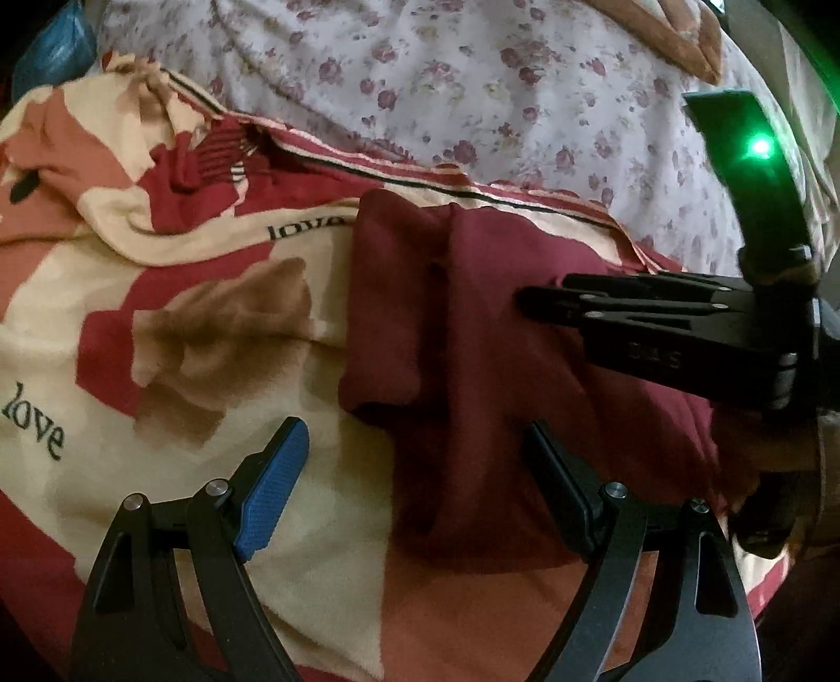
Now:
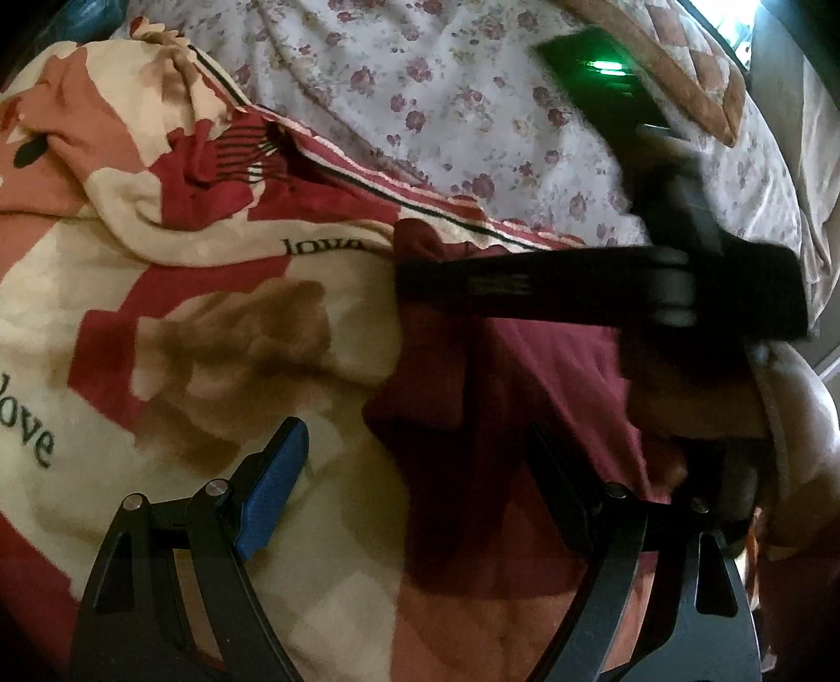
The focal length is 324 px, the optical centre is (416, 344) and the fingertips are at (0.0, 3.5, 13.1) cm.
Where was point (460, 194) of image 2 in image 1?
[442, 163]
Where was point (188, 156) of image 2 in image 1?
[171, 167]
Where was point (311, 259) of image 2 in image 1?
[293, 240]
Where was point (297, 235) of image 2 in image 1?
[280, 221]
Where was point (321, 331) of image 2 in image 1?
[301, 301]
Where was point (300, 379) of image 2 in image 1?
[280, 345]
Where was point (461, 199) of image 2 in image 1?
[444, 168]
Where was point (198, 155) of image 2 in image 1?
[181, 165]
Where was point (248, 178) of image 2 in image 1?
[231, 178]
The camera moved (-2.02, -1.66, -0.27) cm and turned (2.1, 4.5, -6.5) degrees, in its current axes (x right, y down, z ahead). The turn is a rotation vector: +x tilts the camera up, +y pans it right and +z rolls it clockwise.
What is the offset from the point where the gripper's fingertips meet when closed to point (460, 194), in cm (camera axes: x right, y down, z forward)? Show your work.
Match in image 1: (442, 163)
Lens distortion: too large to triangulate
Depth by eye: about 29.4 cm
Right of the camera: about 4.3 cm
Down from the camera: about -14.9 cm
Offset = (right, down, depth) - fingertips = (4.3, -14.9, 29.4) - (0.0, 3.5, 13.1) = (4.3, -18.4, 16.3) cm
Would the fingertips close on that exact spot? no
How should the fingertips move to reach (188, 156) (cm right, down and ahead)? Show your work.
Match in image 1: (171, 167)
Lens distortion: too large to triangulate
Depth by eye: about 16.7 cm
Right of the camera: about -17.2 cm
Down from the camera: about -14.1 cm
Offset = (right, down, depth) - fingertips = (-17.2, -14.1, 16.7) - (0.0, 3.5, 13.1) = (-17.2, -17.6, 3.6) cm
Would the fingertips close on that exact spot? no
